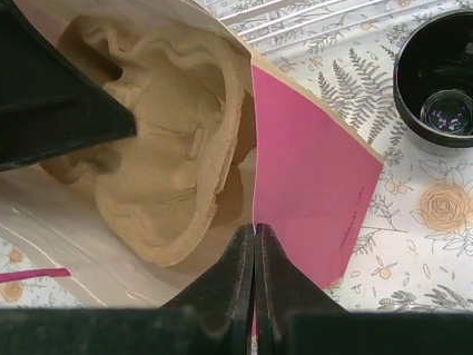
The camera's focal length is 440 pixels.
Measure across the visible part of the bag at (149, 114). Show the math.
Actual span: about 13.6 cm
Edge pixels: (36, 263), (220, 22)
Apparent span = sqrt((220 - 36)^2 + (263 - 22)^2) = 303 px
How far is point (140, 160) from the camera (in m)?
0.233
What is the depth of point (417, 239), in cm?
38.0
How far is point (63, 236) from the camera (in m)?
0.214
